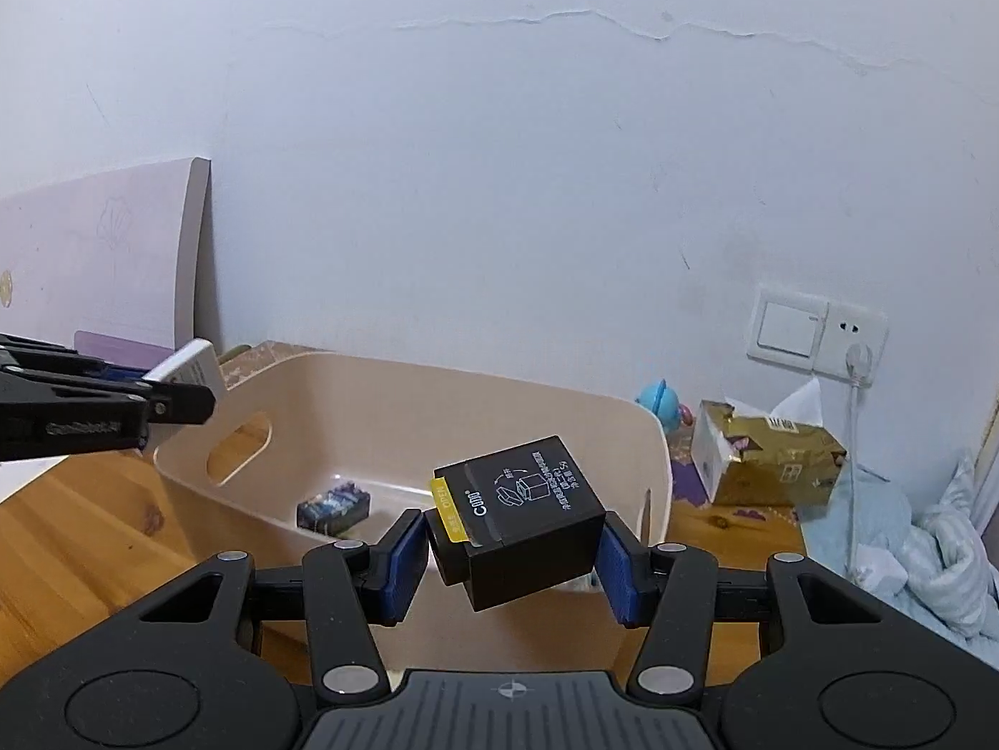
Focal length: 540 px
[request] Order the bin and the black box by distance to the camera: which is closest?
[reply] black box
[request] Before I pick it up, is the black box wider than 7 centimetres? True or false?
[reply] False
[request] From this vantage point, how far off is the wall socket, in centimeters? Leave out the unit.
[reply] 53.5
[request] For the log: distance between the wall socket at column 852, row 325 and the black box at column 518, row 519, in centimeters? Leave out the unit.
[reply] 58.3
